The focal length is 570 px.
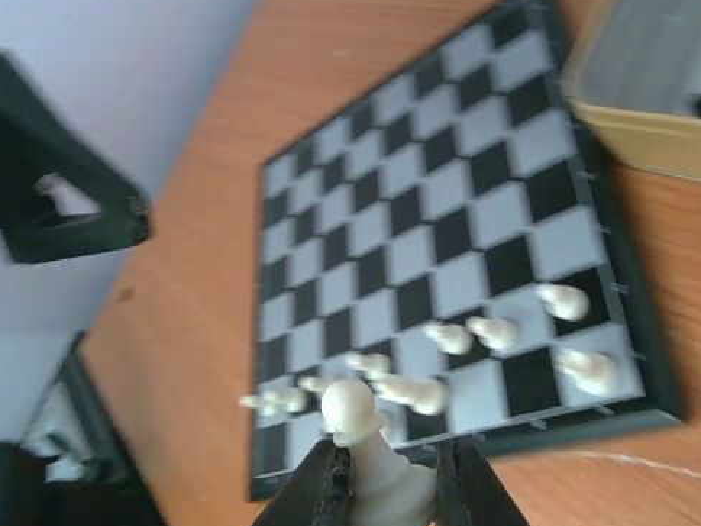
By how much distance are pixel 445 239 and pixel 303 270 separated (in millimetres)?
126

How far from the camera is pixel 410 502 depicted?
0.281 ft

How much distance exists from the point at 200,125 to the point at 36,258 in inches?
20.07

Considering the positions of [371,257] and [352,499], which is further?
[371,257]

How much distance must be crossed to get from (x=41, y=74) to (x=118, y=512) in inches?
18.14

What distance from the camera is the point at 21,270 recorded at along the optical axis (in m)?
0.689

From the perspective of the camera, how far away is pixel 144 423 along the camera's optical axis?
0.543m

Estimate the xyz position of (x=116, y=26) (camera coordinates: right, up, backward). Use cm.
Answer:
(-26.4, 26.7, -65.7)

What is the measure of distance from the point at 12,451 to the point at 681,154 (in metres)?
0.490

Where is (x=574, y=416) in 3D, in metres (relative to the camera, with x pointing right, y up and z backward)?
(0.100, -0.069, -0.245)

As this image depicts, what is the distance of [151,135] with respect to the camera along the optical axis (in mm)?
717

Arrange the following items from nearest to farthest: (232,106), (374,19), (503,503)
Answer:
(503,503)
(374,19)
(232,106)

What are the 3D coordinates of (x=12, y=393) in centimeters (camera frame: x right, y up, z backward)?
(-42.2, -16.3, -73.1)

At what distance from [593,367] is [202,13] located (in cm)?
64.6

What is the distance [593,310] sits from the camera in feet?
0.836

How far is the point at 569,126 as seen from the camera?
29.6 cm

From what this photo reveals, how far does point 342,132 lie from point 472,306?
20.0 centimetres

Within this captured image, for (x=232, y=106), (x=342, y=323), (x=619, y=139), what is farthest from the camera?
(x=232, y=106)

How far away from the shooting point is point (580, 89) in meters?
0.257

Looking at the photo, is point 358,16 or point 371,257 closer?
point 371,257

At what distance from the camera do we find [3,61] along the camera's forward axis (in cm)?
17.7

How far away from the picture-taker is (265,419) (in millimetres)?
395

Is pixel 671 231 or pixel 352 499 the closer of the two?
pixel 352 499
